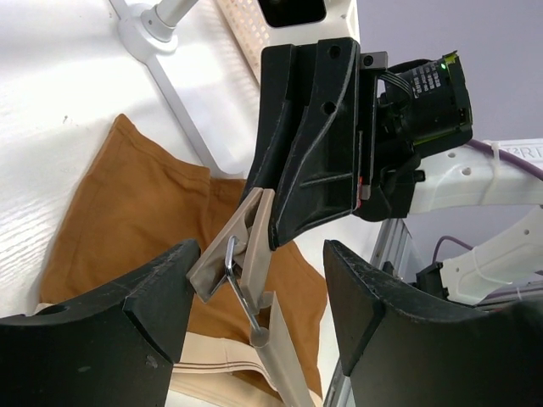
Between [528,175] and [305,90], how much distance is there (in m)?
0.24

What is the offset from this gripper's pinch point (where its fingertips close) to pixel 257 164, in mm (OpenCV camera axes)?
(-3, -39, 23)

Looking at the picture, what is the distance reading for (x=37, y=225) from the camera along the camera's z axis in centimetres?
23.3

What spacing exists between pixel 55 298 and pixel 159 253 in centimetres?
8.8

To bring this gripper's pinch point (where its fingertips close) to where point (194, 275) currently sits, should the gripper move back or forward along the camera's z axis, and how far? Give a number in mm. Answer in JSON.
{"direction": "back", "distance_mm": 21}

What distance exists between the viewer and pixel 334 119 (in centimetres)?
19.4

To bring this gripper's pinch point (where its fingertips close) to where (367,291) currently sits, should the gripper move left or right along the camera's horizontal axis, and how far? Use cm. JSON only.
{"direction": "right", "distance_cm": 3.0}

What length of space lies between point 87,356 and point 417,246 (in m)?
0.92

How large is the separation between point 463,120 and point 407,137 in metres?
0.04

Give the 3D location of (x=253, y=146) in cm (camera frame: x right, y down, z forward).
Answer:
(-2.9, -8.7, 46.6)

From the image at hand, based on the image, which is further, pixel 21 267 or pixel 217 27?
pixel 217 27

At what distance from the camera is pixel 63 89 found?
27.8 centimetres

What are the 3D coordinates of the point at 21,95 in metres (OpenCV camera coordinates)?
(-0.193, -0.086, 0.251)

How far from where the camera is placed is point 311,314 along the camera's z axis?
1.447 ft

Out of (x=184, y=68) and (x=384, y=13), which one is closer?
(x=184, y=68)

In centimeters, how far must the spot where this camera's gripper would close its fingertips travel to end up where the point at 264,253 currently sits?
0.6

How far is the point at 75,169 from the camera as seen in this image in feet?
0.87

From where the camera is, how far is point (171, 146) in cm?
35.1

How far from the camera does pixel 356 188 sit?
20.3cm

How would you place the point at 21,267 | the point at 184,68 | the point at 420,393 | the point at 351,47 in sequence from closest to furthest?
the point at 420,393
the point at 351,47
the point at 21,267
the point at 184,68

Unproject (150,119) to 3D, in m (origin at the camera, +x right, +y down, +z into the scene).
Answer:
(-0.127, -0.092, 0.340)

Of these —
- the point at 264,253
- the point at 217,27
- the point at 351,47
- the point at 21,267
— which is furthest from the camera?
the point at 217,27

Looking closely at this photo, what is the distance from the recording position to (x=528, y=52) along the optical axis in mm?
595

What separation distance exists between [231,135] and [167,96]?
0.10 m

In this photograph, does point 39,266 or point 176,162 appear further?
point 176,162

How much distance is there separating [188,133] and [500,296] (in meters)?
0.83

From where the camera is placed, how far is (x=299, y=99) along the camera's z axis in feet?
0.63
